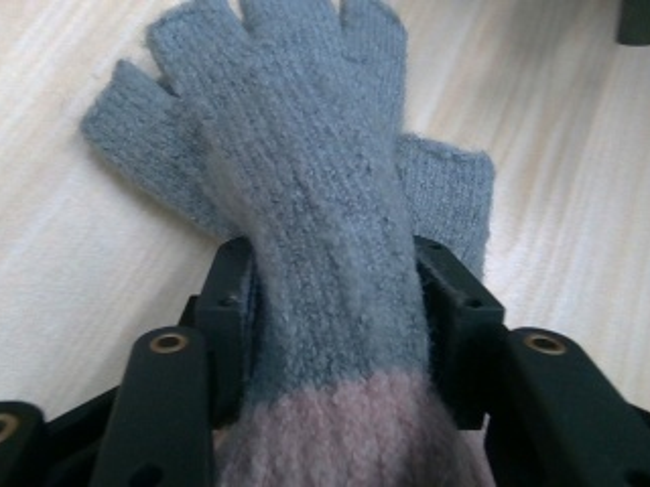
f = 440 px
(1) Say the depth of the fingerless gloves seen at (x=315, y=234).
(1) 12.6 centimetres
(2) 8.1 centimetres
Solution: 2
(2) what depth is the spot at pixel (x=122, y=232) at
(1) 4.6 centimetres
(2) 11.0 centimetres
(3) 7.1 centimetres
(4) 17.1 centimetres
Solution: 2
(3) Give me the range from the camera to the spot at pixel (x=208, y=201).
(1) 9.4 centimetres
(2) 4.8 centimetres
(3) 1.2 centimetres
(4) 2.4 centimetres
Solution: 1
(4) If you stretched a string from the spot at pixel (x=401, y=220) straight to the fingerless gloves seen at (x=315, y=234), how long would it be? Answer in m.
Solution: 0.018 metres
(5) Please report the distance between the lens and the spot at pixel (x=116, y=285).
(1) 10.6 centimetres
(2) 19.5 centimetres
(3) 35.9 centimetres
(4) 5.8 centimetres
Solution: 1
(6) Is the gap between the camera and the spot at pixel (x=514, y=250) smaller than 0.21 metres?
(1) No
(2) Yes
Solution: 2
